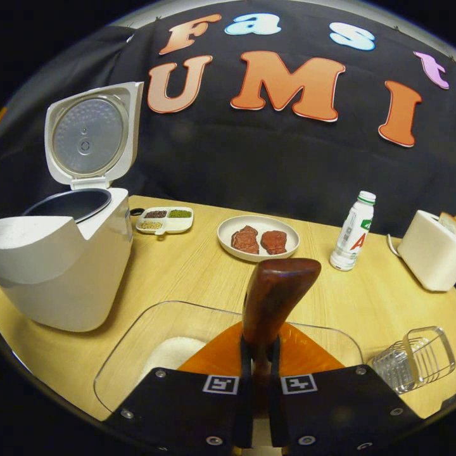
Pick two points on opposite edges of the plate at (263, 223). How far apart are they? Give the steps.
Actual size ≈ 20.9 cm
Edge pixels: (218, 238), (299, 238)
Size in pixels = 299 − 218 = 81 px
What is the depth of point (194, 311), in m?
0.29
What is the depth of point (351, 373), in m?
0.06
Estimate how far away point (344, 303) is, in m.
0.34
